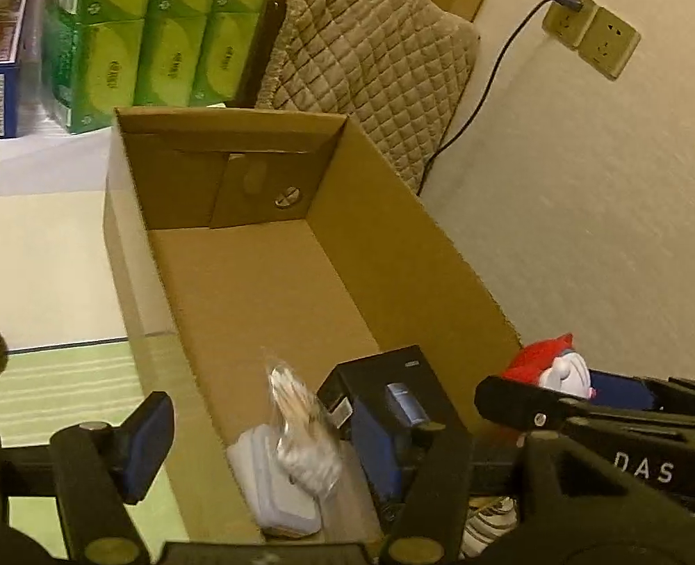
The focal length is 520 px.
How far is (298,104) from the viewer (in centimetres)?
73.7

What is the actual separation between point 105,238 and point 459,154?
71.3 cm

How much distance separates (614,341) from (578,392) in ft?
1.926

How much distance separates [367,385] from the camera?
36.4 centimetres

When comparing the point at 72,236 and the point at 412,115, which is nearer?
the point at 72,236

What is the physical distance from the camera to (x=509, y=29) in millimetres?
801

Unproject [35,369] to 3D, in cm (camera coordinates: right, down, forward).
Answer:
(-21.7, 6.3, 31.5)

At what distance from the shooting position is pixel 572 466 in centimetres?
8.8

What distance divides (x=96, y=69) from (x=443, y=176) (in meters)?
0.690

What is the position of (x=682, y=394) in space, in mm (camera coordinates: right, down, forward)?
(163, 53, 207)

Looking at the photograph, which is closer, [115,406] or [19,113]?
[115,406]

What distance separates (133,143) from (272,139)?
0.390ft

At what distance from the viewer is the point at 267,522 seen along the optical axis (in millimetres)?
262

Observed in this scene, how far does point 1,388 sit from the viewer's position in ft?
0.960

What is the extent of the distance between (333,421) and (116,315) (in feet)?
0.609

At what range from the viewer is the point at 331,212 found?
497 mm

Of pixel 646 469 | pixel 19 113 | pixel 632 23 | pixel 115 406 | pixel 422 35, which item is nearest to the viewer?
pixel 646 469

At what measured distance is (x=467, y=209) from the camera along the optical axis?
0.947m

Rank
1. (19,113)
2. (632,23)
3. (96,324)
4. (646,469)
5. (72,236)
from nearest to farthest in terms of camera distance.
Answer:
1. (646,469)
2. (96,324)
3. (72,236)
4. (19,113)
5. (632,23)

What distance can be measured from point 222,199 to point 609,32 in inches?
24.76

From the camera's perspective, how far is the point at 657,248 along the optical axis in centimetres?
65.2

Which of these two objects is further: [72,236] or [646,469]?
[72,236]

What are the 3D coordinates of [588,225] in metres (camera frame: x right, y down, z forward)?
(0.378, -0.085, 0.744)
